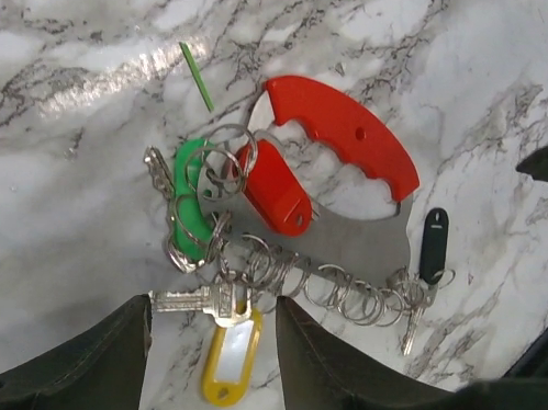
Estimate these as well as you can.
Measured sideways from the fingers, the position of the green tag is 0.8 centimetres left.
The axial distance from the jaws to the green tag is 4.1 centimetres.
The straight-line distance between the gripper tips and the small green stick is 10.1 centimetres.
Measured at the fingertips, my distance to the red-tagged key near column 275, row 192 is 6.3 centimetres.
